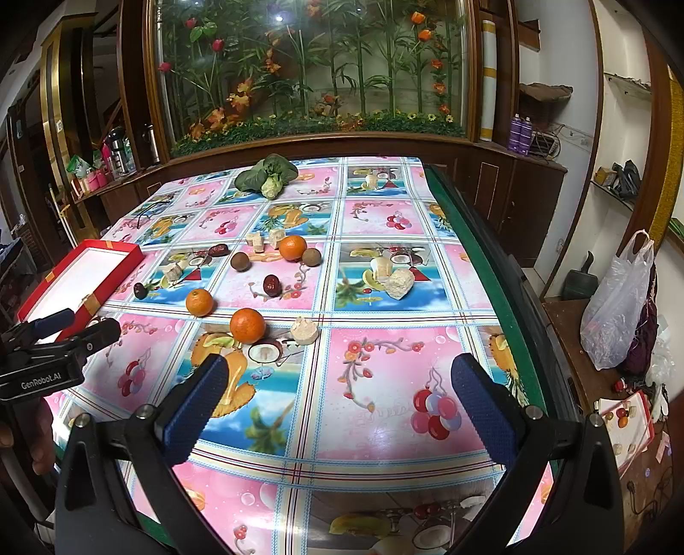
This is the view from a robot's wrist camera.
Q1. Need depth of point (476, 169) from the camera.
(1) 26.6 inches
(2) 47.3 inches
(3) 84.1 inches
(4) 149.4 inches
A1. 2

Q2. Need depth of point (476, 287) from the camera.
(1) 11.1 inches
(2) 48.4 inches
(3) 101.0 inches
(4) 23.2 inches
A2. 1

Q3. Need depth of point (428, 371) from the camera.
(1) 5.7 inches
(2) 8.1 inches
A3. 2

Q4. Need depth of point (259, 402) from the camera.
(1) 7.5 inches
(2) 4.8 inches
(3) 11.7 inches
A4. 1

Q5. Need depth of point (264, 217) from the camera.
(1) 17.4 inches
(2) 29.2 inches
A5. 1

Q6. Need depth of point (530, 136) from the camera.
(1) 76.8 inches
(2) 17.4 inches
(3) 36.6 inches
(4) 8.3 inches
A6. 3

